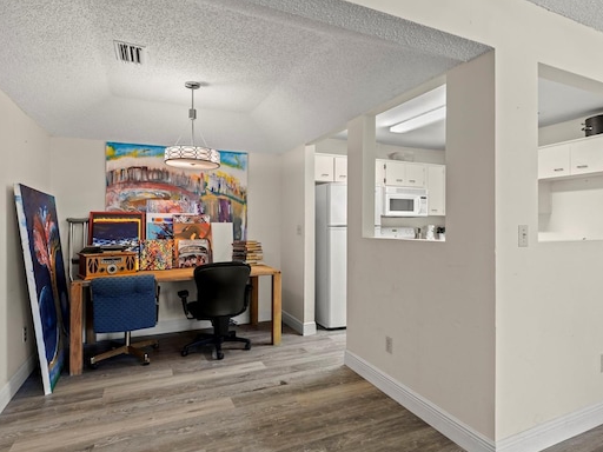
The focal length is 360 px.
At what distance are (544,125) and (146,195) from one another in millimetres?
4870

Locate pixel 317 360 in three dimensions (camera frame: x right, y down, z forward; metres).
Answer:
(0.15, 1.27, 3.37)

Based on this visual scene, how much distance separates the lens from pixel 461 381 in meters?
2.07

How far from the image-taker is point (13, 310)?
268 centimetres

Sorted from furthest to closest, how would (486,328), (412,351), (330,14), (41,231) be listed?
(41,231) → (412,351) → (486,328) → (330,14)

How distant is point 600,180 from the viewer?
3.85m

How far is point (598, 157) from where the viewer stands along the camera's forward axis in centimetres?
358

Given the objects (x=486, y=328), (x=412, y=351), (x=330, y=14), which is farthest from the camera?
(x=412, y=351)

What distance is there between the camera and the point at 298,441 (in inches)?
82.7

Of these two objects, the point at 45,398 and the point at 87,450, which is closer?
the point at 87,450

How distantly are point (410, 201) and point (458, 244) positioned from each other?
288 centimetres

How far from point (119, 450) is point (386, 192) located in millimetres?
3855

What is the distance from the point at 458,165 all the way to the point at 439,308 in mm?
894

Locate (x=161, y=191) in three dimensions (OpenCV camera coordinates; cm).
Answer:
(-162, -40, 422)

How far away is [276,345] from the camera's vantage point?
12.4ft

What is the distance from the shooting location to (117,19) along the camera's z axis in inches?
85.0

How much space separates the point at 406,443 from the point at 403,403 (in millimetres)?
440

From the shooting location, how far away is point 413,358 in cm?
245

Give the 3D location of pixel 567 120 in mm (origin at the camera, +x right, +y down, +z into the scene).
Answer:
(3123, -1238, 4158)

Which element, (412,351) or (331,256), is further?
(331,256)

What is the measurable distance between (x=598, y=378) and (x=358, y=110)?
252cm

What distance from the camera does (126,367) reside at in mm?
3262
